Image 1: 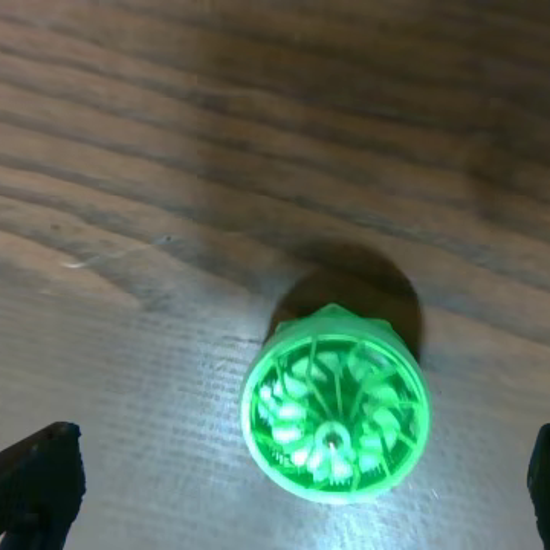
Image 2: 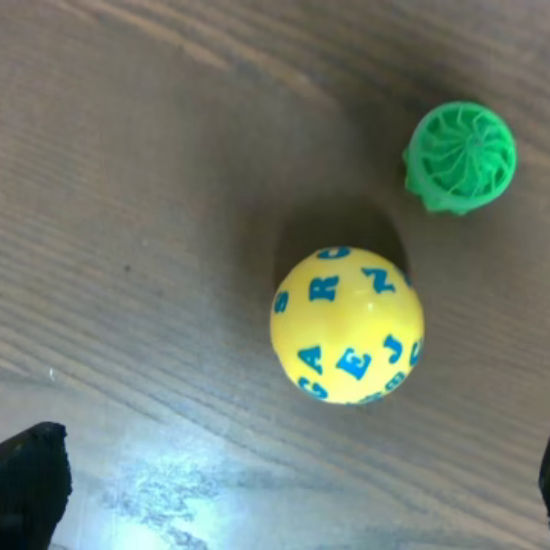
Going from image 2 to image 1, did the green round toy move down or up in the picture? down
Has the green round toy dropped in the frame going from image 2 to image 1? yes
